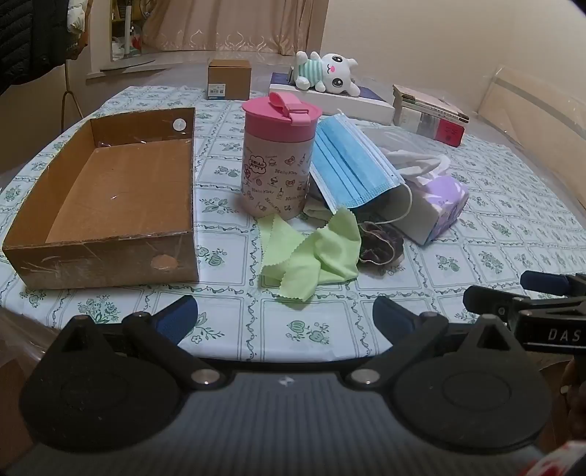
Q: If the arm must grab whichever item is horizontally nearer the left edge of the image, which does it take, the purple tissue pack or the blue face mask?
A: The blue face mask
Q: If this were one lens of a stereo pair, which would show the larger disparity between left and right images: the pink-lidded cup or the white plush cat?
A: The pink-lidded cup
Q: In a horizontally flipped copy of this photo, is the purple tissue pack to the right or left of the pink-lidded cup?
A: Left
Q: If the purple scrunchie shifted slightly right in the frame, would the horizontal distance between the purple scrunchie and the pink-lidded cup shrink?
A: No
